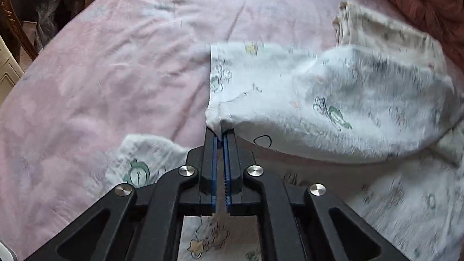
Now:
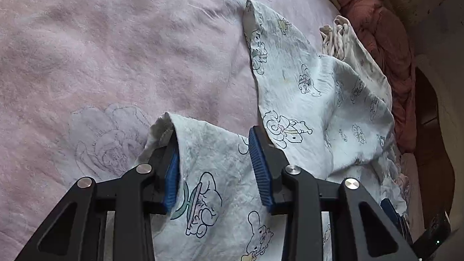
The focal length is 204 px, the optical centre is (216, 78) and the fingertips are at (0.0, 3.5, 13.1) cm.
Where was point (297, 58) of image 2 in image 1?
[274, 69]
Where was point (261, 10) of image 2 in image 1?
[222, 49]
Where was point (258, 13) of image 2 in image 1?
[217, 54]
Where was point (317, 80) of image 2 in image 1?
[301, 81]
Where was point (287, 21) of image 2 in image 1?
[259, 44]
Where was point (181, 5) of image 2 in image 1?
[151, 79]
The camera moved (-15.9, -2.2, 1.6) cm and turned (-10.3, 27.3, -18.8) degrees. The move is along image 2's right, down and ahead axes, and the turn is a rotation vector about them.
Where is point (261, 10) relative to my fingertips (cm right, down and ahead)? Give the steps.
In image 1: (222, 49)
Lens distortion: small
Without the rotation = (222, 49) rotated by (10.3, -27.3, 18.8) degrees = (136, -8)
Shift in x = 136 - 261 = -125 px
Pixels from centre = 136 - 216 = -80 px
Depth = (focal length × move right - pixels from centre × move ahead) / shift = (204 × (-15.9) - (-80) × 1.6) / (-125) = (-3243.6 - (-128)) / (-125) = -3115.6 / (-125) = 24.9 cm
Right of the camera ≈ 5.8 cm
Down from the camera ≈ -8.9 cm
From the fingertips = (right, down, depth) - fingertips = (5.8, -8.9, 24.9) - (0.0, 3.5, 13.1) = (5.8, -12.4, 11.8) cm
Between the fingers? no
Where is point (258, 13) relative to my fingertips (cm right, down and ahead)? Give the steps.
In image 1: (217, 54)
Lens distortion: small
Without the rotation = (217, 54) rotated by (10.3, -27.3, 18.8) degrees = (128, -5)
Shift in x = 128 - 258 = -130 px
Pixels from centre = 128 - 216 = -88 px
Depth = (focal length × move right - pixels from centre × move ahead) / shift = (204 × (-15.9) - (-88) × 1.6) / (-130) = (-3243.6 - (-140.8)) / (-130) = -3102.8 / (-130) = 23.9 cm
Right of the camera ≈ 5.1 cm
Down from the camera ≈ -8.0 cm
From the fingertips = (right, down, depth) - fingertips = (5.1, -8.0, 23.9) - (0.0, 3.5, 13.1) = (5.1, -11.5, 10.8) cm
Between the fingers? no
